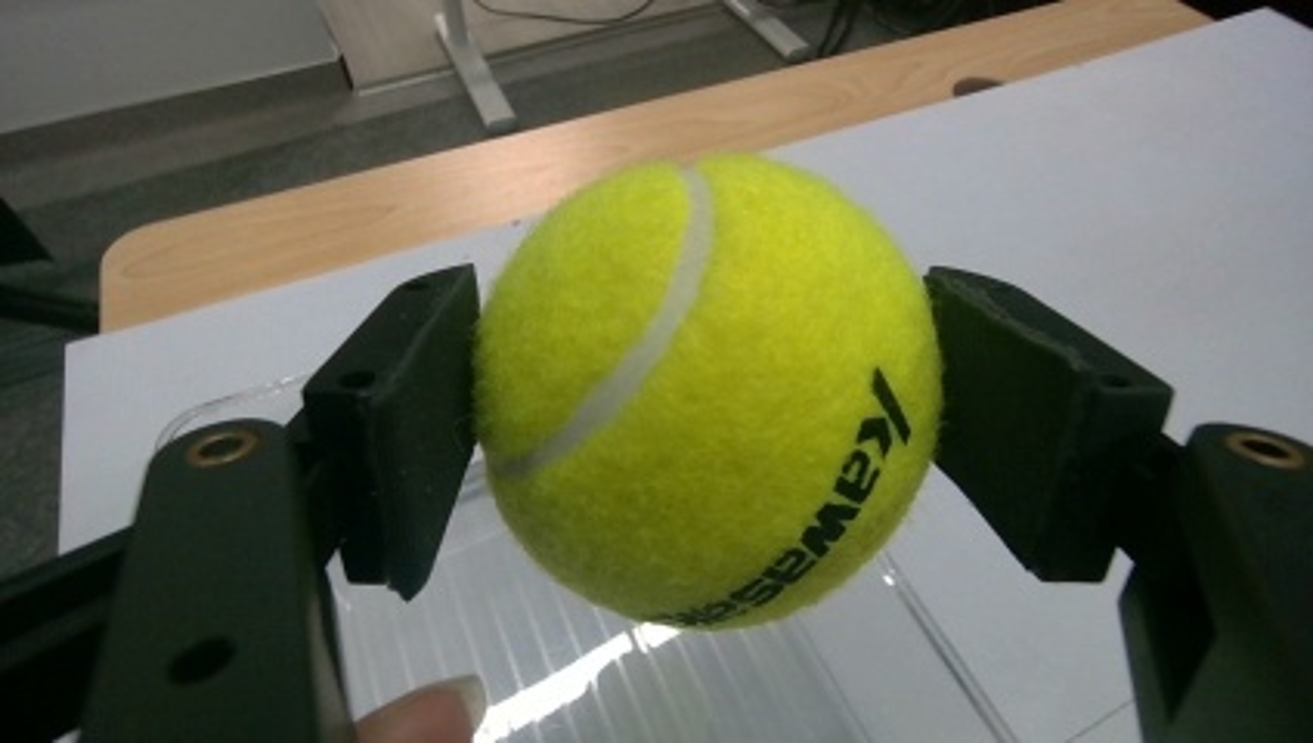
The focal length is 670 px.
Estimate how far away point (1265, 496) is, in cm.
6.3
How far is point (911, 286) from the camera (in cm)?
9.3
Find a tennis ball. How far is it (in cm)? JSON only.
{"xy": [707, 348], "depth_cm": 7.7}
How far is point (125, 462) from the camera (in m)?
0.258
